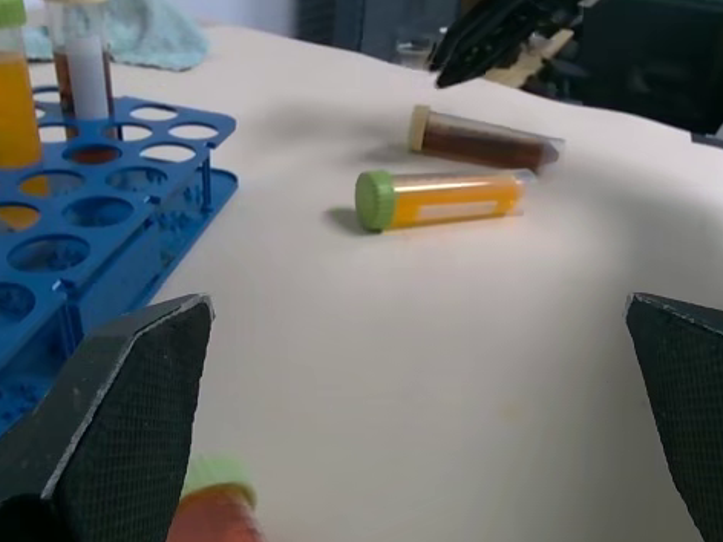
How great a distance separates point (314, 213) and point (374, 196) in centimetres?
4.5

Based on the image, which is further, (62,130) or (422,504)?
(62,130)

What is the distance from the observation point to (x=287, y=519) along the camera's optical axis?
18.6 cm

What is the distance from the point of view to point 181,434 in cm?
8.6

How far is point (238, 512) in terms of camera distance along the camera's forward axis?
0.167 m

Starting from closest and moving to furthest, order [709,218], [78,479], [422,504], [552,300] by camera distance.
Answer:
1. [78,479]
2. [422,504]
3. [552,300]
4. [709,218]

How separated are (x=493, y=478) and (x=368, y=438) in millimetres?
46

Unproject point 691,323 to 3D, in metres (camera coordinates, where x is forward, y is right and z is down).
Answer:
(0.082, 0.045, 0.007)

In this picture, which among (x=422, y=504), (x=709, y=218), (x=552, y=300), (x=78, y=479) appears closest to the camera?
(x=78, y=479)

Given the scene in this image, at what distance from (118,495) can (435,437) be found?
6.63 inches

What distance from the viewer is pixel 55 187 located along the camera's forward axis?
283 mm

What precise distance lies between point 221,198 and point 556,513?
9.92 inches

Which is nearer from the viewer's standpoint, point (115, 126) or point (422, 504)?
point (422, 504)

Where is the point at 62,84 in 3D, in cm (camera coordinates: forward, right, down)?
(32.5, -16.3, -10.1)

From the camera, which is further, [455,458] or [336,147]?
[336,147]

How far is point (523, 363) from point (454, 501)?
8.4 centimetres

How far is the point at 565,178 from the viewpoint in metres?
0.450

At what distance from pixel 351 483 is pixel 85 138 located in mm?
229

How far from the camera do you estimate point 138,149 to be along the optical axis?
0.310 metres

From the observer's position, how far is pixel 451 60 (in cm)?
42.3

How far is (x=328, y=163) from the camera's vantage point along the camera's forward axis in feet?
1.399

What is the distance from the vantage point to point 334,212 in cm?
36.8

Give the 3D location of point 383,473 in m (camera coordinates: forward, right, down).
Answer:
(0.205, 0.007, 0.069)
